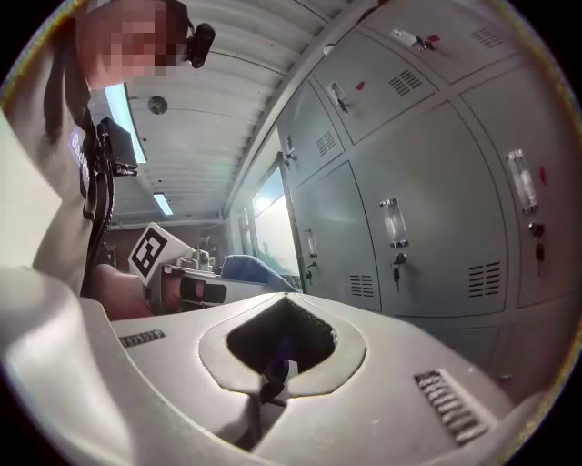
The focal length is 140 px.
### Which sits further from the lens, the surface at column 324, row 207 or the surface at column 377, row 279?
The surface at column 324, row 207.

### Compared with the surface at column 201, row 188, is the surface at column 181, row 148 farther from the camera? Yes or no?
No.

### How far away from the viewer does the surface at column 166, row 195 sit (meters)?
About 2.605 meters.

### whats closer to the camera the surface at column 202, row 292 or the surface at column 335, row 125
The surface at column 202, row 292.

